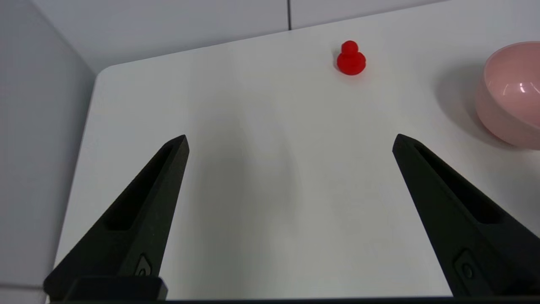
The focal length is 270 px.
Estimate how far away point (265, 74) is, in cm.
46.8
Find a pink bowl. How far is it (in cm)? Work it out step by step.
Location: (508, 88)
Opposite edges: (507, 45), (507, 142)
Apparent size = 142 - 45 = 97 px
Real size ≈ 12.7 cm
Distance = focal length * real size / apparent size = 270 * 12.7 / 97 = 35.4 cm
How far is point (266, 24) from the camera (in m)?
0.51
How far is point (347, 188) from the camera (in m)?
0.35
